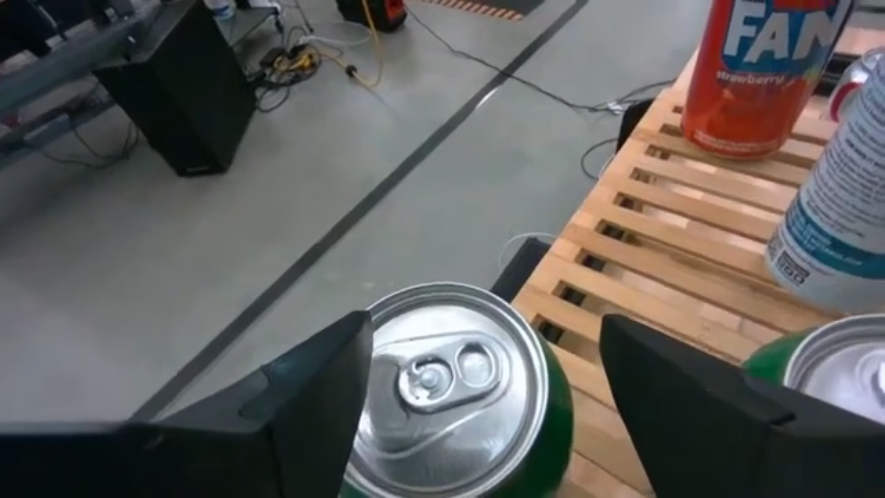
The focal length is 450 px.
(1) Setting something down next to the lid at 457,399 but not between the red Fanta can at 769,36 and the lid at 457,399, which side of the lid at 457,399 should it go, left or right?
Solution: left
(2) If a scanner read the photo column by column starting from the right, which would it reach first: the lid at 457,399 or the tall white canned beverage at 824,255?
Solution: the tall white canned beverage
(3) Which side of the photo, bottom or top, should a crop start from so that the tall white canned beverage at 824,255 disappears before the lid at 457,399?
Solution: top
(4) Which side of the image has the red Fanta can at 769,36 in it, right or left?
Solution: right
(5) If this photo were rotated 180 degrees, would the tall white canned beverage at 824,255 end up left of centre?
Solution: yes
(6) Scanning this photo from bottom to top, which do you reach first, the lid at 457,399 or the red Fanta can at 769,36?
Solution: the lid
